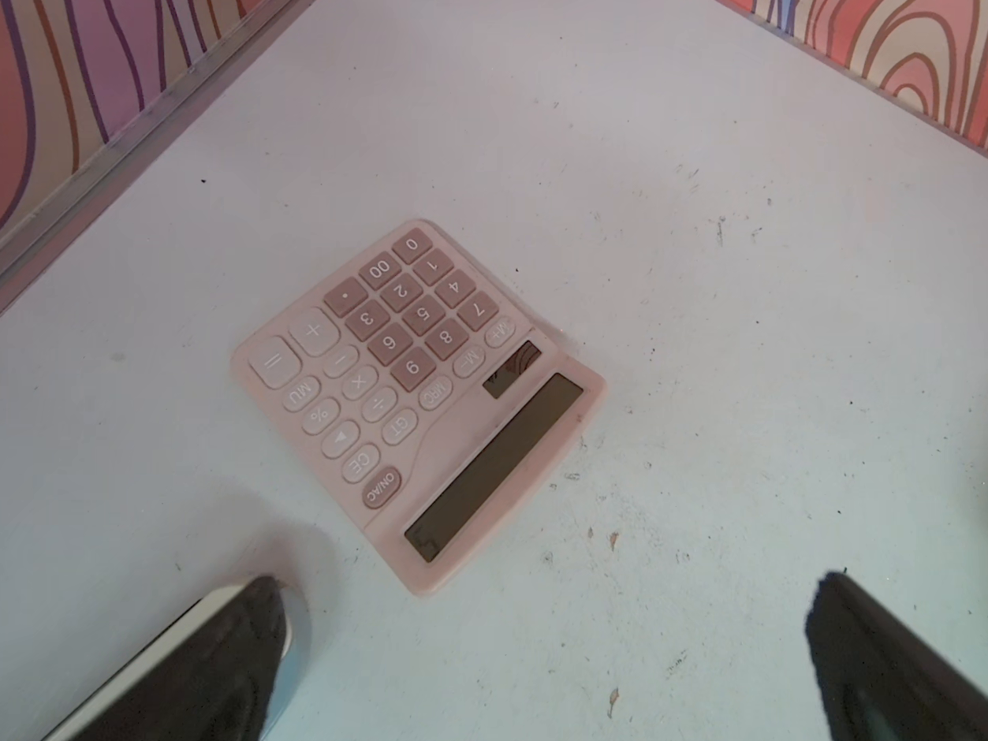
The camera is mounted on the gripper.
lateral gap from the jaws to the pink calculator at <420, 400> ... left by 5.4 centimeters
TCP approach distance the pink calculator at <420, 400> ... 14.2 centimeters
